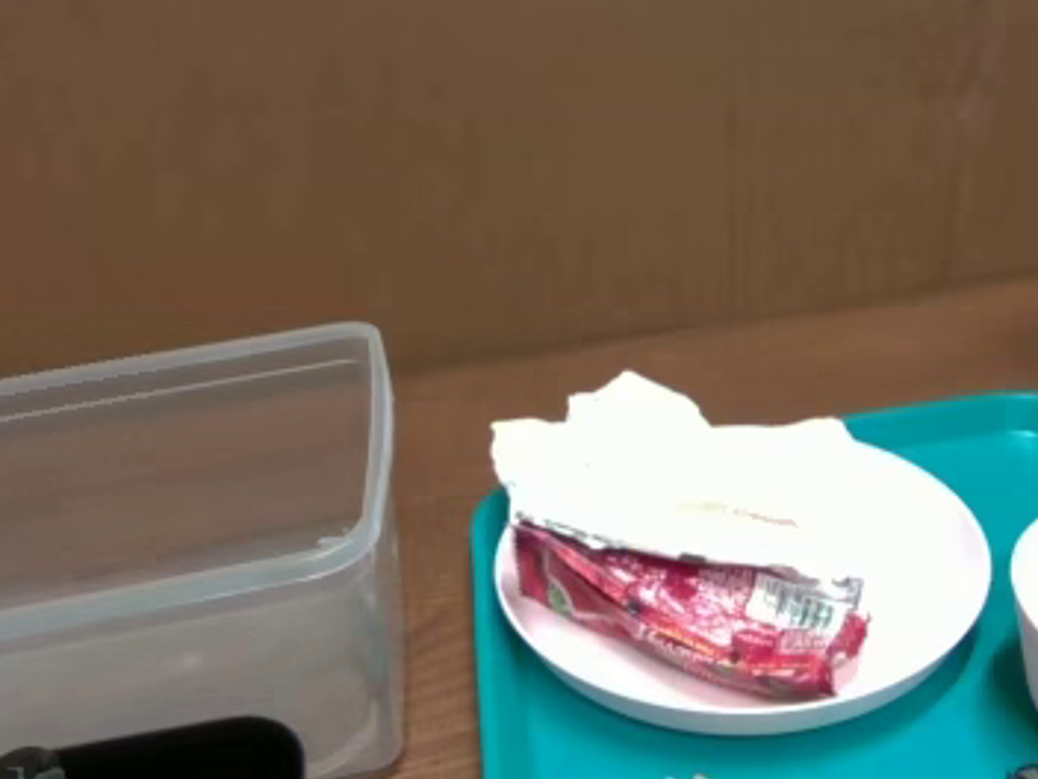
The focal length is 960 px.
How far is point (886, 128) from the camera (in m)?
0.576
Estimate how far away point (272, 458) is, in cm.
44.2
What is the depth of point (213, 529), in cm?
45.6
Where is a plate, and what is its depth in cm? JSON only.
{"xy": [924, 538], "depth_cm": 38.0}
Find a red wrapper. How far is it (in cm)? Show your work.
Location: (732, 624)
Edges: (521, 587), (857, 651)
Size in the image = √((857 − 521)² + (651 − 587)²) = 342 px
Physical size ≈ 12.1 cm
Distance from the camera = focal length × physical size ÷ size in the image = 960 × 12.1 ÷ 342 = 34.0 cm
